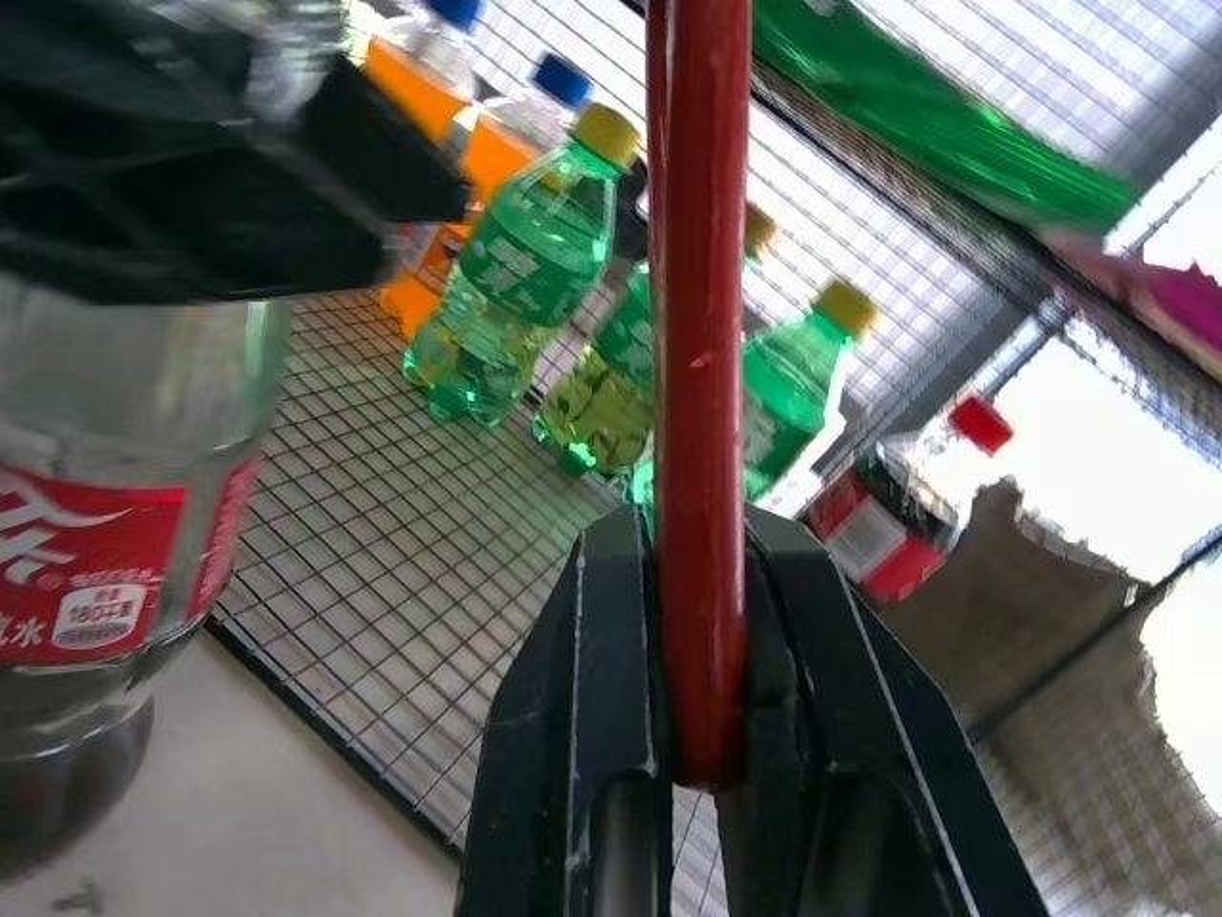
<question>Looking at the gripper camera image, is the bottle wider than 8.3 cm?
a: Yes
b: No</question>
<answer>b</answer>
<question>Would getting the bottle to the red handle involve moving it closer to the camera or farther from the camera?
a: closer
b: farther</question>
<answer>a</answer>
